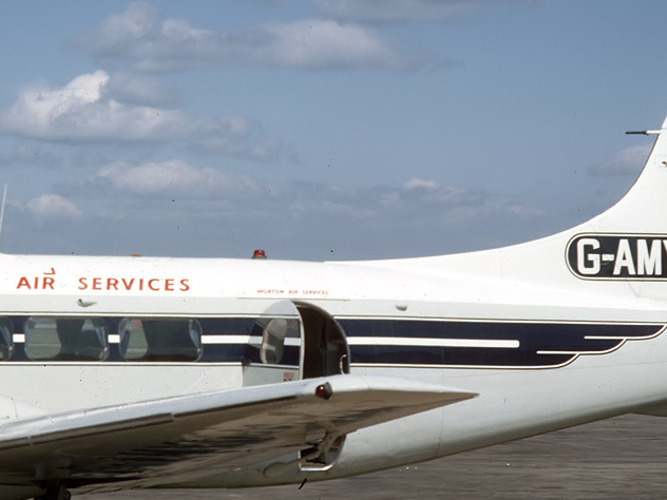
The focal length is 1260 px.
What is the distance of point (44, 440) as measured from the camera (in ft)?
28.7

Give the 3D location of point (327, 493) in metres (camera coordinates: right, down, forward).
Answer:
(-0.08, 3.61, 18.53)

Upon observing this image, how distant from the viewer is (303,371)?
12245mm

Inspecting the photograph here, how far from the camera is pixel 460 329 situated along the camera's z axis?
13.2 m

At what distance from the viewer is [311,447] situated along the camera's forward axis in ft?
34.6

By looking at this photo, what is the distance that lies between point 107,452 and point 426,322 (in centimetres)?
467

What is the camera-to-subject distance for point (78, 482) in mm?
10655

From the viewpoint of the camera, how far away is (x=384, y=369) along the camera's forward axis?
12.7 m

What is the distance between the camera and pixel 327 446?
33.2 feet

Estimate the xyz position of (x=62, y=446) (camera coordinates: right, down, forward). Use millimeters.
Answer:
(-1976, 1437, 8966)

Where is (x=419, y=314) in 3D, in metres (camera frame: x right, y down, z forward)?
(0.87, 0.68, 13.09)

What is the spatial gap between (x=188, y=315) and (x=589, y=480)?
10.3 metres

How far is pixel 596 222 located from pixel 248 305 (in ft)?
13.8

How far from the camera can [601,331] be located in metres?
13.6

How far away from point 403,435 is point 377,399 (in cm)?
523

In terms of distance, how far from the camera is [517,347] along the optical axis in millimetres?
13280

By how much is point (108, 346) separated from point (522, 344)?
4.33 metres

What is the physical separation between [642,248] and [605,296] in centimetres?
85

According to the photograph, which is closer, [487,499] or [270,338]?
[270,338]
